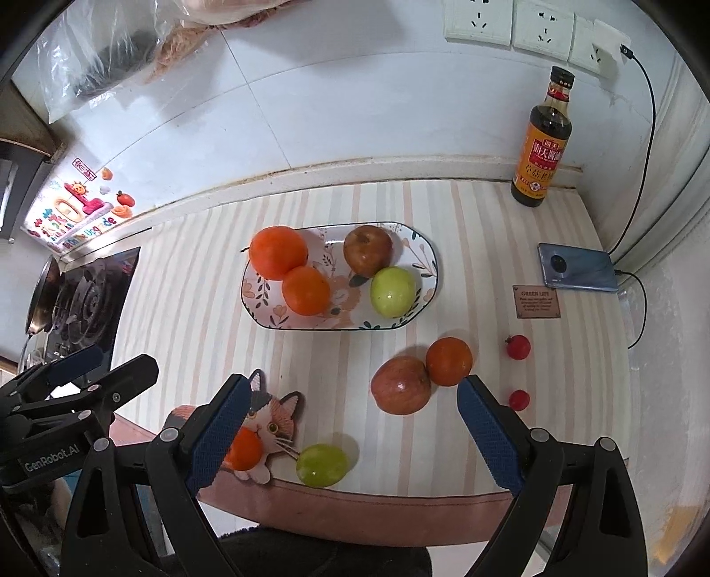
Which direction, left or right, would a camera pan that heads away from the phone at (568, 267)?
left

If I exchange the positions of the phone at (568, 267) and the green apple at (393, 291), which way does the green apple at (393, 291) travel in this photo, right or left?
right

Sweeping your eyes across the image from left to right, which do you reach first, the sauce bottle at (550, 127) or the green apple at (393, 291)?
the green apple

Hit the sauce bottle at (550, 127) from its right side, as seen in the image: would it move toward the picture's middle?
yes

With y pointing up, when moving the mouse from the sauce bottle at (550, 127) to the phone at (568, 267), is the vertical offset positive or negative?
negative

